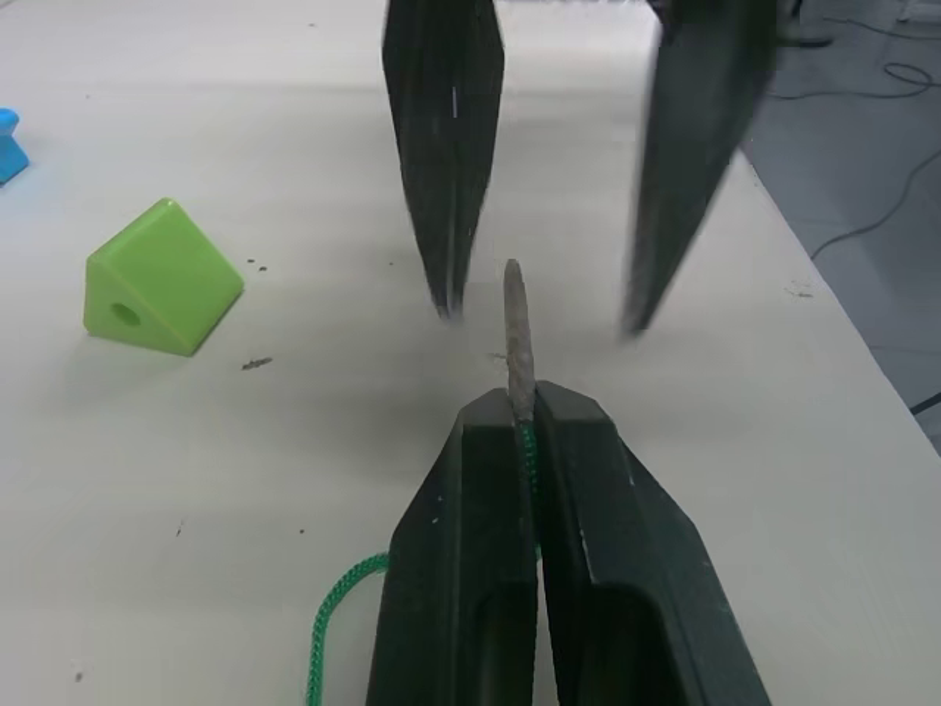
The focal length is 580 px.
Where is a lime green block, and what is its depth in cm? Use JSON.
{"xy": [162, 280], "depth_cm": 14.3}
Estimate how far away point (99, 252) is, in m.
0.14
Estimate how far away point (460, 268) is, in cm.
10.9
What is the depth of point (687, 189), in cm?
8.6
